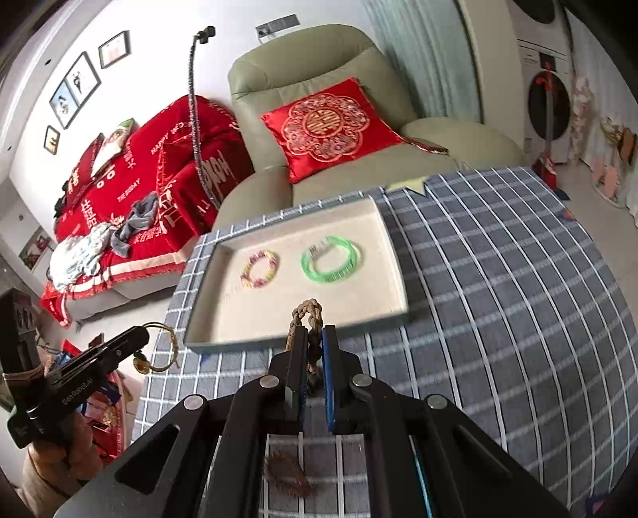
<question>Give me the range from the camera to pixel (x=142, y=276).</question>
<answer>41.7 in.</answer>
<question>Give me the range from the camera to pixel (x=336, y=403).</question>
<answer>2.6 in.</answer>
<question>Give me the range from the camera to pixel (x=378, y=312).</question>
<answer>10.6 in.</answer>
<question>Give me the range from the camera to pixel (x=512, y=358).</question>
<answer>6.9 in.</answer>
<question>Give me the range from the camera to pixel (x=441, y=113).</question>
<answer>31.3 in.</answer>
